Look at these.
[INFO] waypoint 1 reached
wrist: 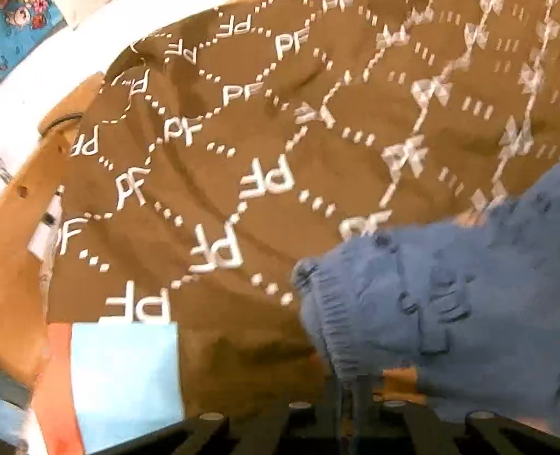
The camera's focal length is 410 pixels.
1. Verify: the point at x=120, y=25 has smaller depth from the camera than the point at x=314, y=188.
No.
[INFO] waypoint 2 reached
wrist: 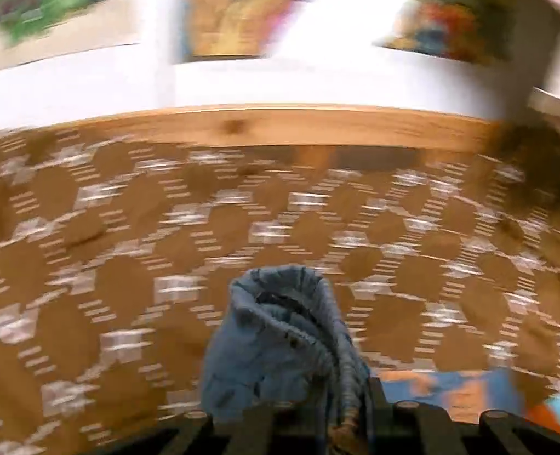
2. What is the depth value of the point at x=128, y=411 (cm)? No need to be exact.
Approximately 28 cm.
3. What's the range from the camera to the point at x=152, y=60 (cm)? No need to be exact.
Approximately 51 cm.
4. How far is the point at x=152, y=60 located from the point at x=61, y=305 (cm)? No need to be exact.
Approximately 36 cm.
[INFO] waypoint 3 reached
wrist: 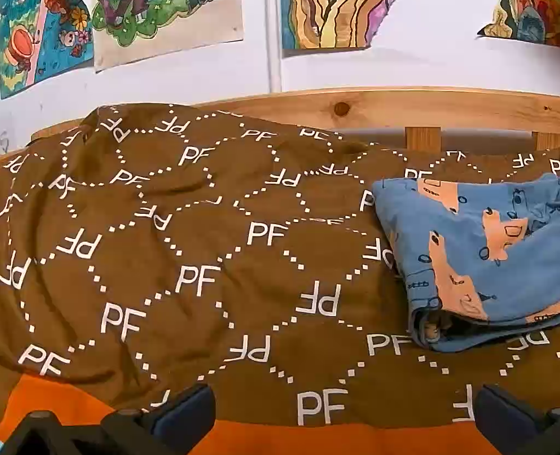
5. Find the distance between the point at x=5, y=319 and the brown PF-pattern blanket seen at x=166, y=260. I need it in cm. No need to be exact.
Approximately 14 cm.
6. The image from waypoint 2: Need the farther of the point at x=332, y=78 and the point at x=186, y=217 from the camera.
The point at x=332, y=78.
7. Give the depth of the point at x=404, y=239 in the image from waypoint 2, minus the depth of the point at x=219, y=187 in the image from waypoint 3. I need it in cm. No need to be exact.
7 cm.
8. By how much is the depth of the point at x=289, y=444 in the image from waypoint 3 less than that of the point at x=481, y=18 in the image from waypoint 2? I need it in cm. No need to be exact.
32 cm.
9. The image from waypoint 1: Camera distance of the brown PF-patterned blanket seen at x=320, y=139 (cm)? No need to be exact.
Approximately 29 cm.
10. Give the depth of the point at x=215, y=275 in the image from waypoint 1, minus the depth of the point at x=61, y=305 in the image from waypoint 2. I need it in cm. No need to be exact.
-8 cm.
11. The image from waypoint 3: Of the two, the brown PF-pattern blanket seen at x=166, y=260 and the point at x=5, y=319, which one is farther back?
The brown PF-pattern blanket seen at x=166, y=260.
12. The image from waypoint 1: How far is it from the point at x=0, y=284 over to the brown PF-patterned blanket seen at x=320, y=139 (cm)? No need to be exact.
Approximately 29 cm.
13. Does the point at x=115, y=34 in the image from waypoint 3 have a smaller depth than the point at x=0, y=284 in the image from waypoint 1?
No.
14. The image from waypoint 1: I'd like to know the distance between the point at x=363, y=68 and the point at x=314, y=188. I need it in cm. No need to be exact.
Approximately 14 cm.
